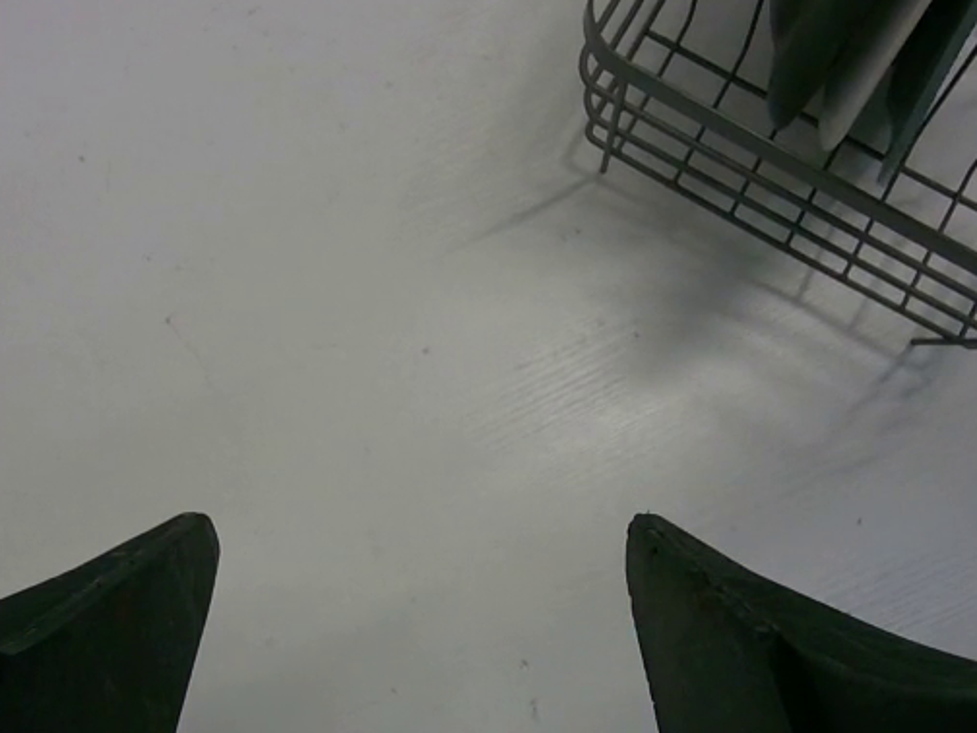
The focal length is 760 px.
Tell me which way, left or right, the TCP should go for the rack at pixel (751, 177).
right
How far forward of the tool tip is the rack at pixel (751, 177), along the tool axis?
193 mm
